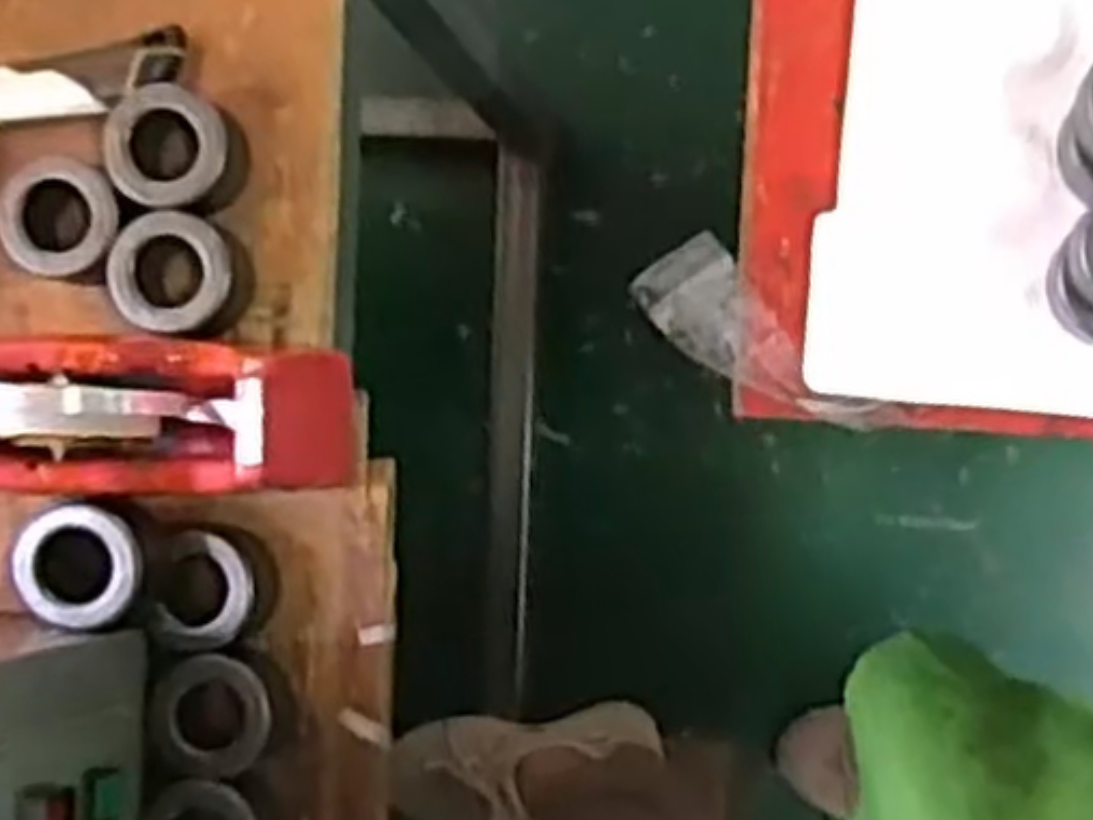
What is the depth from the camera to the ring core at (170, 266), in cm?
72.2
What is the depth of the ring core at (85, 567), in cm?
67.9
